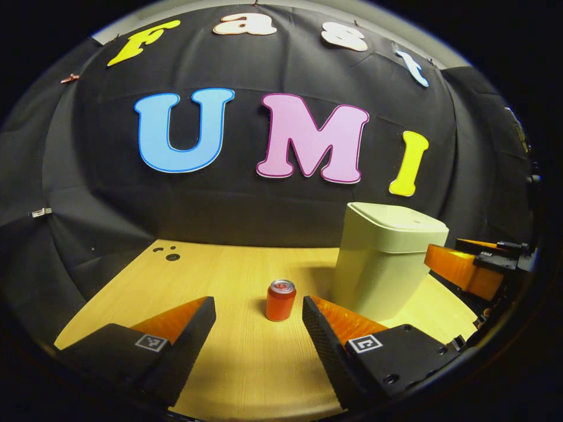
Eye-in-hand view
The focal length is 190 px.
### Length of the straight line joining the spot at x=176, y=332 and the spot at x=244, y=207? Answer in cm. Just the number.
56.3

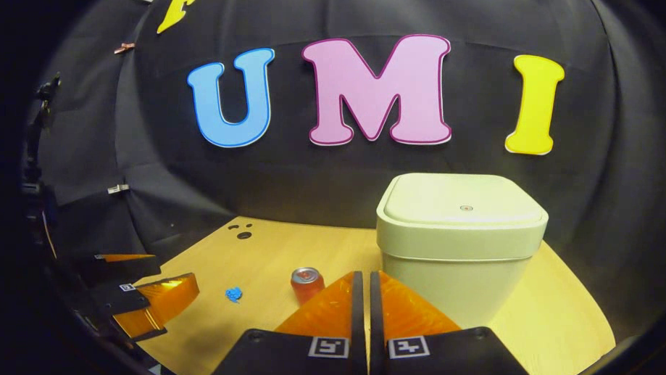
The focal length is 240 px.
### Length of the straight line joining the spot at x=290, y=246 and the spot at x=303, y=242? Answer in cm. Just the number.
4.4

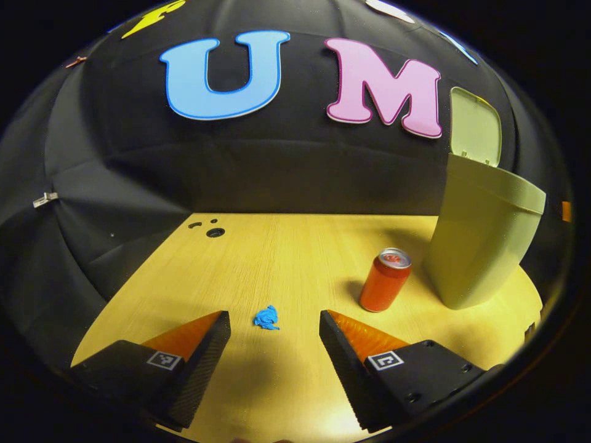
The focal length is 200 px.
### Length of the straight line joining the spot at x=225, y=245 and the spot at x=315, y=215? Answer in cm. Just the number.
31.2

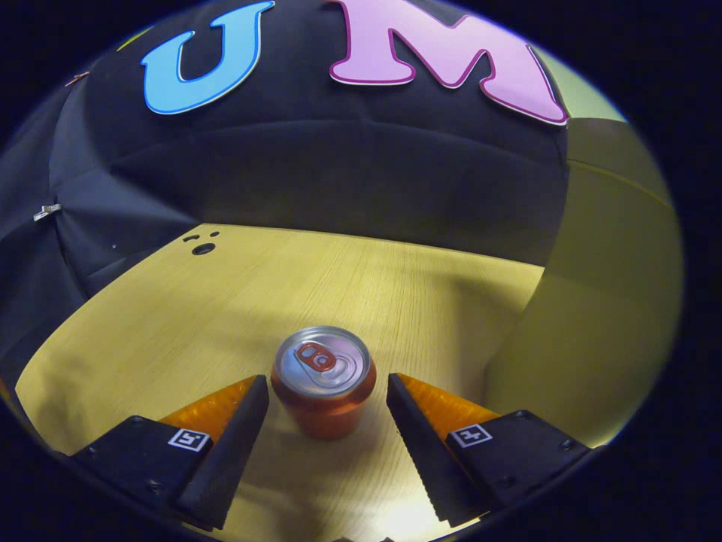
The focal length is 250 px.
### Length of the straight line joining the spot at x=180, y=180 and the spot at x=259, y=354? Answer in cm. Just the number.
51.2

